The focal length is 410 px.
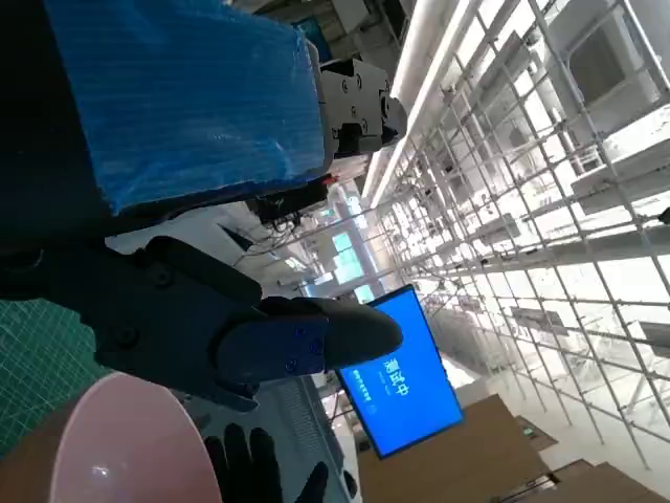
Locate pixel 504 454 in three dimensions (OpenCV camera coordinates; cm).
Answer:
(123.0, 144.4, 293.8)

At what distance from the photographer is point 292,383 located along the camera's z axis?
1.111 meters

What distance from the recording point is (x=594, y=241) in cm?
333.3

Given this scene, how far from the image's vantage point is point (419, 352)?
54.56 inches

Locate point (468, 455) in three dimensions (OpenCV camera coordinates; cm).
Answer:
(96.4, 143.8, 291.5)

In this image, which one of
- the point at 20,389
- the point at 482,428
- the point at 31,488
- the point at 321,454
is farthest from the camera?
the point at 482,428

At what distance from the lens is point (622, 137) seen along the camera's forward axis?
2790 mm

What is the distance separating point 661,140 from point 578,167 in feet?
2.453

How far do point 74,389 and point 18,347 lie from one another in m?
0.068

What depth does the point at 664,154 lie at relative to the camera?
2.499 meters

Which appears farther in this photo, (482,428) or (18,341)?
(482,428)

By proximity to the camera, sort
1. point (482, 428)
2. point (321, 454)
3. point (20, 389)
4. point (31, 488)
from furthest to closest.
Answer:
point (482, 428) → point (321, 454) → point (20, 389) → point (31, 488)

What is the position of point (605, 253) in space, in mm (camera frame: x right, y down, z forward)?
(2146, -8, 3210)

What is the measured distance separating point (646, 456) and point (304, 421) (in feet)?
11.995

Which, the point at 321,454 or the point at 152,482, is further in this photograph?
the point at 321,454

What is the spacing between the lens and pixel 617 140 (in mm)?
2834

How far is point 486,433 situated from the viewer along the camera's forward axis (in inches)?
119.18

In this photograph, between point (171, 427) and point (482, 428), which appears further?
point (482, 428)

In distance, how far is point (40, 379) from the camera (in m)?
0.333

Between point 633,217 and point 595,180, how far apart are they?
0.435 m

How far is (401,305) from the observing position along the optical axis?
134.4 centimetres

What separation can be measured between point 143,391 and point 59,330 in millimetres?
132

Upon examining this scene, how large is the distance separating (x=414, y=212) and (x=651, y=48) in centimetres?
388.1
